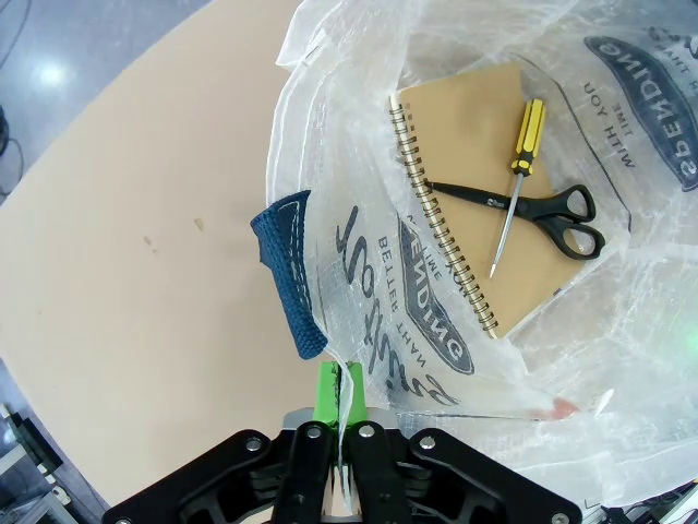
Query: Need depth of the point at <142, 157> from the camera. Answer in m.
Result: Roughly 0.339 m.
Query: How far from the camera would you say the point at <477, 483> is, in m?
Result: Roughly 0.084 m.
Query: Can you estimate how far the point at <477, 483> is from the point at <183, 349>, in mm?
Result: Roughly 356 mm.
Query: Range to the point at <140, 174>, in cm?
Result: Roughly 34.2 cm.
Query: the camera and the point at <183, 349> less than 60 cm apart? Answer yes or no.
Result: Yes.
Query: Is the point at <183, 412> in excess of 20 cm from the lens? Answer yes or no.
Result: Yes.
